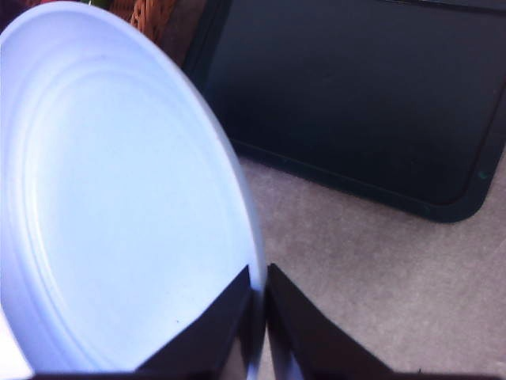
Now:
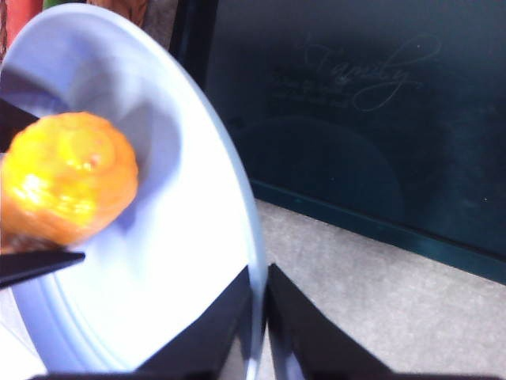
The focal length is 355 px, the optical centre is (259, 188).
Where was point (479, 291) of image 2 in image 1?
[403, 225]
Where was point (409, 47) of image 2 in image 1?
[372, 63]
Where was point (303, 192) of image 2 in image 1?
[289, 155]
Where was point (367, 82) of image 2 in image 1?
[342, 83]
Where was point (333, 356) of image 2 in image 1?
on the gripper
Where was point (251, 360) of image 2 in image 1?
moved
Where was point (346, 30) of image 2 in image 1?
[332, 47]
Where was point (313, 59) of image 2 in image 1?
[306, 63]
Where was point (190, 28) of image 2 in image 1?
[211, 28]
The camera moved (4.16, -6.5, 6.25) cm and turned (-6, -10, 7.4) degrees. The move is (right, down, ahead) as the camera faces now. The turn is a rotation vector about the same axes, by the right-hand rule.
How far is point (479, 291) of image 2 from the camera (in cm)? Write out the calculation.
In image 1: (403, 225)
Lens distortion: small
With the camera's turn undone = (403, 225) rotated by (6, 10, -7.4) degrees = (482, 165)
Parallax in y = 165 − 291 = -126 px
Pixels from centre = 165 − 188 = -23 px
Depth = (focal length × move down − pixels from centre × move ahead) / parallax = (355 × (-6.5) − (-23) × 6.25) / (-126) = (-2307.5 − (-143.75)) / (-126) = -2163.75 / (-126) = 17.2 cm
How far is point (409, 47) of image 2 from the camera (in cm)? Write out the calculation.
In image 1: (372, 63)
Lens distortion: small
With the camera's turn undone = (372, 63) rotated by (6, 10, -7.4) degrees = (430, -12)
Parallax in y = -12 − 47 = -59 px
Pixels from centre = -12 − 188 = -200 px
Depth = (focal length × move down − pixels from centre × move ahead) / parallax = (355 × (-6.5) − (-200) × 6.25) / (-59) = (-2307.5 − (-1250)) / (-59) = -1057.5 / (-59) = 17.9 cm
